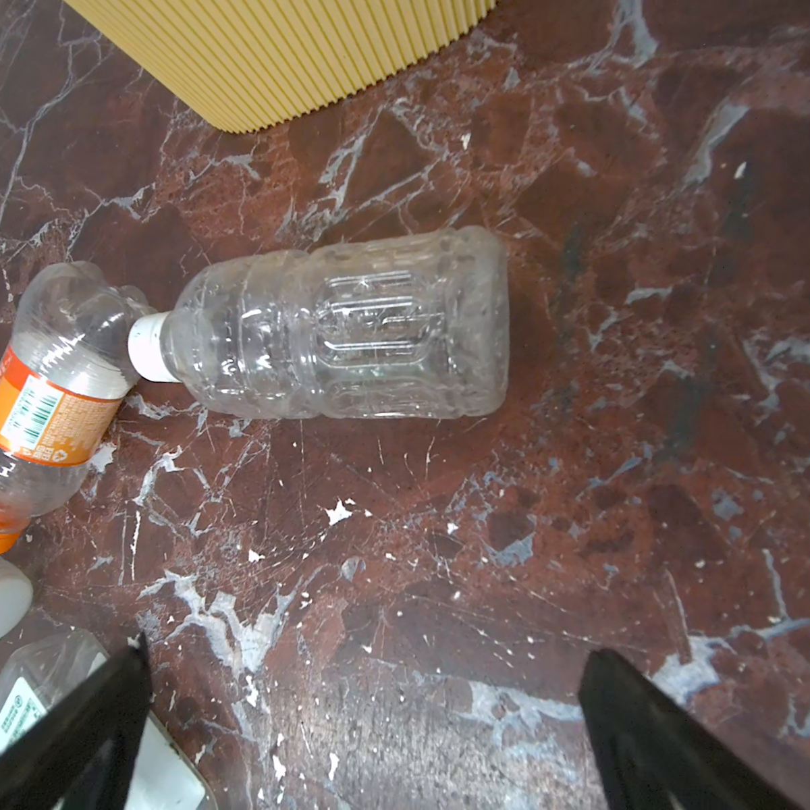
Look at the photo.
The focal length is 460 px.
- depth from camera for the orange-labelled bottle located at (38, 413)
Measure in inches.
- 8.6 inches
- need to line the fingers up with the orange-labelled bottle located at (38, 413), which way, left or right?
- left
